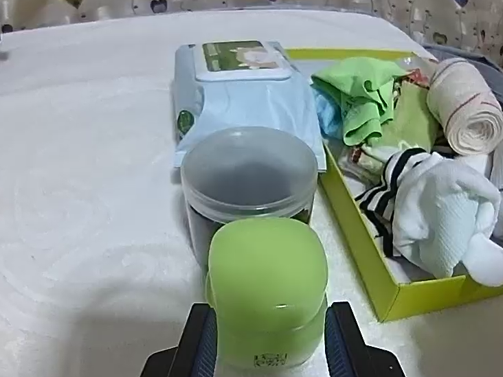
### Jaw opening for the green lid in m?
0.046 meters.

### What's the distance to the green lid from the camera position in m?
0.164 meters.

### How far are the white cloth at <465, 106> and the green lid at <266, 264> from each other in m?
0.178 meters.

